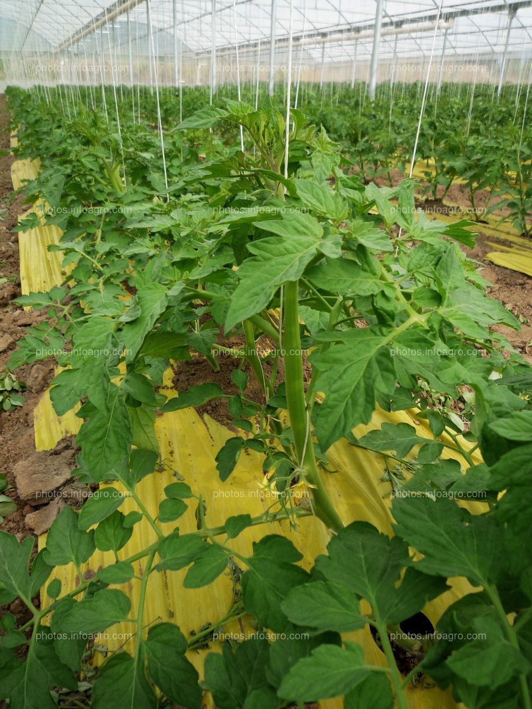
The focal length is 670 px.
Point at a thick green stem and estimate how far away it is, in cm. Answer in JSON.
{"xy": [301, 409], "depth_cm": 65.1}
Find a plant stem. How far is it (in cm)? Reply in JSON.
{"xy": [152, 547], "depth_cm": 63.7}
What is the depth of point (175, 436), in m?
1.00
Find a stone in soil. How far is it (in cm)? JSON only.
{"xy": [42, 476], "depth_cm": 91.9}
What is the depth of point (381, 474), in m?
0.92
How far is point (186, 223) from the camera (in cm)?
83.2
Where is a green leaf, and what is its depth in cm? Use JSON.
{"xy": [375, 573], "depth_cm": 53.4}
